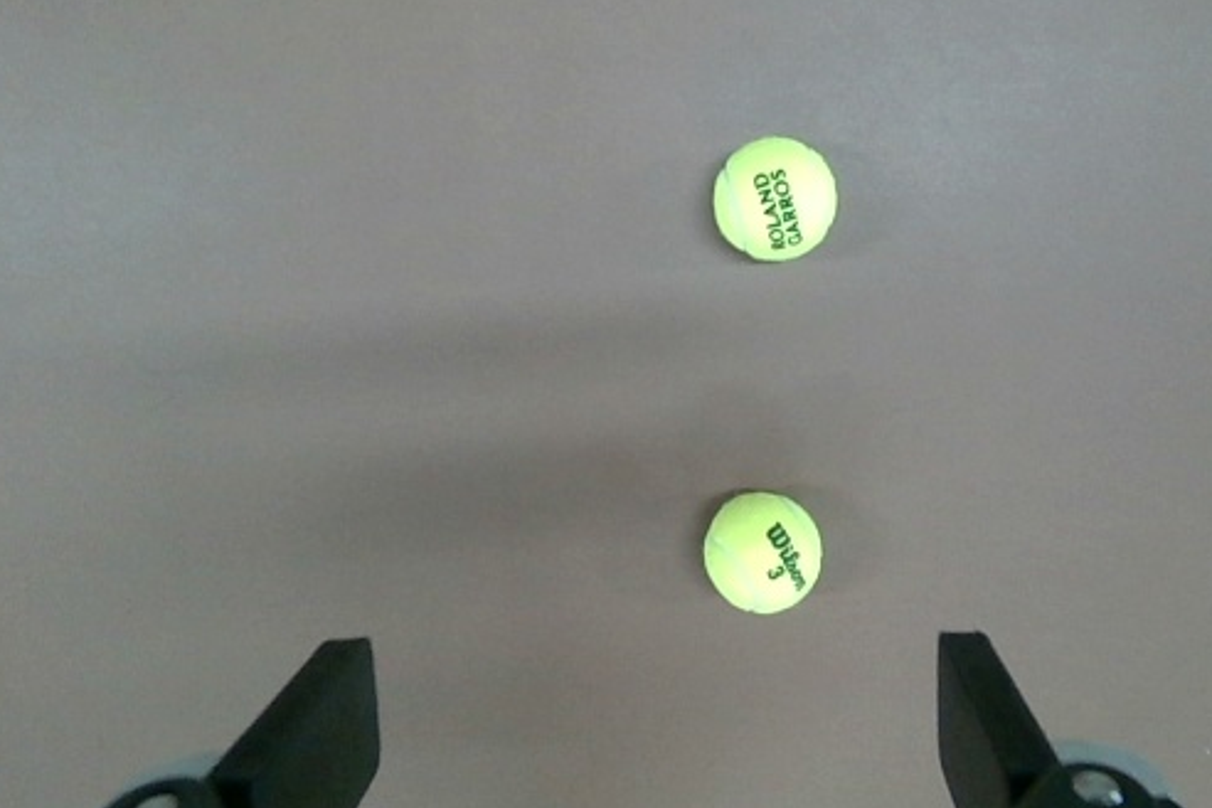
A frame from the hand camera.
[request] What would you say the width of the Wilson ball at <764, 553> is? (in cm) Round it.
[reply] Approximately 7 cm.
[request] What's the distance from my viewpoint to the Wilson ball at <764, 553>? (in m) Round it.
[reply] Approximately 0.52 m.
